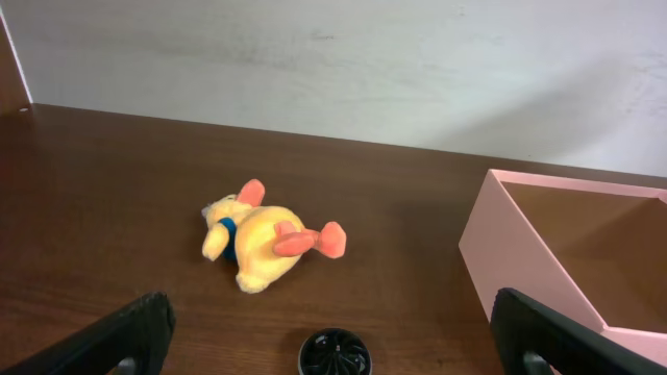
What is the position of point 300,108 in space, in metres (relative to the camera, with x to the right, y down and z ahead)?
(-0.055, -0.140, 0.598)

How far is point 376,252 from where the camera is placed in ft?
1.212

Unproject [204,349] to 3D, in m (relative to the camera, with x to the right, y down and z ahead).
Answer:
(-0.096, 0.122, 0.255)

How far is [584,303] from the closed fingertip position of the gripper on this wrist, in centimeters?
18.8

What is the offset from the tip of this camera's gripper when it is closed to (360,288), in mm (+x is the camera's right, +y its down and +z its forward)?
(28, 62, 229)

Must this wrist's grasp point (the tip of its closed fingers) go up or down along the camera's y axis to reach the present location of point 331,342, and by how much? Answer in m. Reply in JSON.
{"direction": "down", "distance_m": 0.080}

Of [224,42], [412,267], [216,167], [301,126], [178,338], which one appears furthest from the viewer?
[301,126]

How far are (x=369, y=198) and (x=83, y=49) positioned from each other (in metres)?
0.533

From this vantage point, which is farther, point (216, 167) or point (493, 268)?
point (216, 167)

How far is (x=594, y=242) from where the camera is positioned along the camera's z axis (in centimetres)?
37.7

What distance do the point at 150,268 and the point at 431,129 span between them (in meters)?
0.491

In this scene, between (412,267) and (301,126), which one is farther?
(301,126)

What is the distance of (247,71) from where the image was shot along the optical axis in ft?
1.861

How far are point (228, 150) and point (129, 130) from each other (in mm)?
177

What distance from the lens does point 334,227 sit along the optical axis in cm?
30.9

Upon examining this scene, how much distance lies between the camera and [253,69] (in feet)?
1.852

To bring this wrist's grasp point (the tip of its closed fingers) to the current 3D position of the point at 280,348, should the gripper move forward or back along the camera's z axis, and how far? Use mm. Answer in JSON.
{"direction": "forward", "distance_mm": 167}

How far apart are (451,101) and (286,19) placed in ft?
1.000

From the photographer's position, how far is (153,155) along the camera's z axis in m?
0.497

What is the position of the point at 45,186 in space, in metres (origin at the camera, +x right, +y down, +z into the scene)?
(-0.346, -0.001, 0.405)

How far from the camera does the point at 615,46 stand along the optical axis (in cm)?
52.4

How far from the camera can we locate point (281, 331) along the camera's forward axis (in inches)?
10.81

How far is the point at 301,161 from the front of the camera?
531mm

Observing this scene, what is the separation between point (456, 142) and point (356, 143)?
184mm

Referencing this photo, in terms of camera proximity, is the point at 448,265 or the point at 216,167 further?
the point at 216,167

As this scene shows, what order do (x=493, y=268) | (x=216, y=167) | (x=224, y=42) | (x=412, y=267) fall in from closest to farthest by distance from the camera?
(x=493, y=268) → (x=412, y=267) → (x=216, y=167) → (x=224, y=42)
